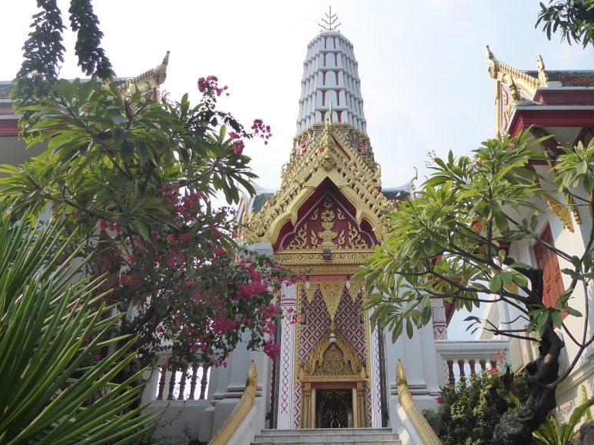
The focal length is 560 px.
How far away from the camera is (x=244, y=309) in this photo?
219 inches

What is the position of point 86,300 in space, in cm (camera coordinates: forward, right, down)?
(255, -93, 34)

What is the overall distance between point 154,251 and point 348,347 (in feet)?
17.3

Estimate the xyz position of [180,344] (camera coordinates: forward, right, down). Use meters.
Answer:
(5.70, -1.15, 1.22)

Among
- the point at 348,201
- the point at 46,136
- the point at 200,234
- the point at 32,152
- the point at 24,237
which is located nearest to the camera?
the point at 24,237

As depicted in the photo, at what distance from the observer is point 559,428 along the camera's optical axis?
5.47 meters

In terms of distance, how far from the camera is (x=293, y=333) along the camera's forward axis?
8920 mm

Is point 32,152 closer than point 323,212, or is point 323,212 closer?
point 32,152

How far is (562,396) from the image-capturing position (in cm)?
615

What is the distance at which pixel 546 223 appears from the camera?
674 centimetres

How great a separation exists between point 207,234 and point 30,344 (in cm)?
322

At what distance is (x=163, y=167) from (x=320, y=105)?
10.6 metres

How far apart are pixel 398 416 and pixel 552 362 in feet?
9.17

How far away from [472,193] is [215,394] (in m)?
4.71

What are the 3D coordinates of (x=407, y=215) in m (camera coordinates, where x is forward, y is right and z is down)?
(4.55, 0.90, -0.06)

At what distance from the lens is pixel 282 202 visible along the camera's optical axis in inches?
352

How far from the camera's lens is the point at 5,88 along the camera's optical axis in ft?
28.2

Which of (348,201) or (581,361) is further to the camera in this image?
(348,201)

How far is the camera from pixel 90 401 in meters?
4.38

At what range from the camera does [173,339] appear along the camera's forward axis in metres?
5.48

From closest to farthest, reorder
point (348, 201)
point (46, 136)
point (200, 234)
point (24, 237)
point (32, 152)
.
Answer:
point (24, 237), point (46, 136), point (200, 234), point (32, 152), point (348, 201)

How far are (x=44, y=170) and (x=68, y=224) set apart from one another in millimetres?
545

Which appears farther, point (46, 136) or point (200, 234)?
point (200, 234)
